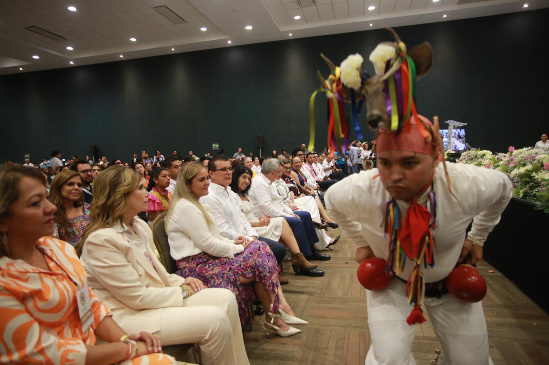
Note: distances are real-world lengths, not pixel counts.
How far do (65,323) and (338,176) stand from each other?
307 inches

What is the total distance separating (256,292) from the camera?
2391 millimetres

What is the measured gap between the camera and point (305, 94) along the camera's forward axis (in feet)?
41.3

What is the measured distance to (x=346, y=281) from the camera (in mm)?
3338

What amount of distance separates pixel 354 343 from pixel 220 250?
113 cm

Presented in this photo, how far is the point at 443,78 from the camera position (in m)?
11.5

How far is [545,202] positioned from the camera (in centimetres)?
242

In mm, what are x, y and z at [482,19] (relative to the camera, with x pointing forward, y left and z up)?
(11141, -7085, 5578)

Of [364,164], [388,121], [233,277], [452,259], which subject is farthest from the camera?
[364,164]

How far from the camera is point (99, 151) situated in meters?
14.8

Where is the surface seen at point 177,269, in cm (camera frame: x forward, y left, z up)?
(236, 70, -63)

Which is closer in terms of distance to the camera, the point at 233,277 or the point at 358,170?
the point at 233,277

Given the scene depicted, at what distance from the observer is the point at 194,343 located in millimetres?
1695

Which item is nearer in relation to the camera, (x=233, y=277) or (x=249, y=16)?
(x=233, y=277)

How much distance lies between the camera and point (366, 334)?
7.77ft

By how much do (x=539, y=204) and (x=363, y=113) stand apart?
9.22 feet

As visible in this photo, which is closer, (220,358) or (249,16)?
(220,358)

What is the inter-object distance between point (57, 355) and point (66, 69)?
57.0 feet

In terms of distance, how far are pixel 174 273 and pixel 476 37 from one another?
1295cm

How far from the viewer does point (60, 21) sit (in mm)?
10266

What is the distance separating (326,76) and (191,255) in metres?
12.0

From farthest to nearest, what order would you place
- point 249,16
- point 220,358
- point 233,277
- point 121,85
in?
point 121,85, point 249,16, point 233,277, point 220,358

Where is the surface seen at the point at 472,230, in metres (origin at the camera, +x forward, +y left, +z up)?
(1.41, -0.85, -0.21)
